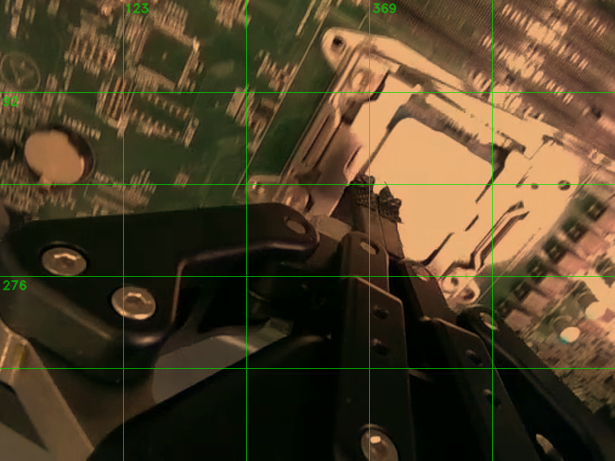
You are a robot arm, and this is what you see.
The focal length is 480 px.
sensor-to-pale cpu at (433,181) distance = 163mm
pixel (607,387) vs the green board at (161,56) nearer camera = the green board at (161,56)
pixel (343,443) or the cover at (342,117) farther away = the cover at (342,117)
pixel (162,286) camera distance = 78mm
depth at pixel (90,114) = 166mm
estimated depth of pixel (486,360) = 92mm
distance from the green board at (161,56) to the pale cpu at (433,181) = 97mm
